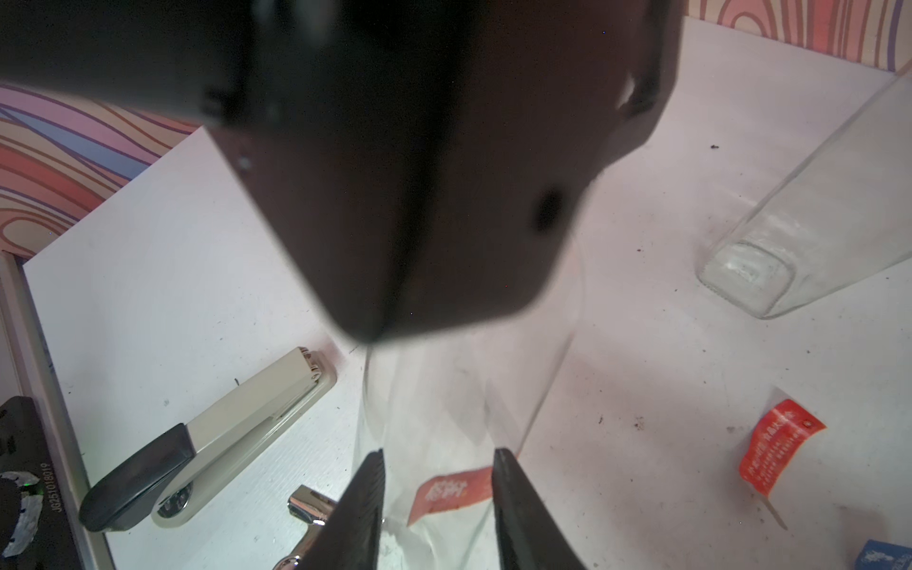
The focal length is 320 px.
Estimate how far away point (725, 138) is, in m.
0.292
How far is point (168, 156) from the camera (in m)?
0.415
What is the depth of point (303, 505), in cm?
21.7
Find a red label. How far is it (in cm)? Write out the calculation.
Pixel: (786, 426)
Opposite edges: (745, 480), (804, 409)
Apparent span = √((804 - 745)² + (480 - 409)²) = 92 px
True span ≈ 5.6 cm
Depth = focal length × true span / apparent span = 320 × 5.6 / 92 = 19.5 cm
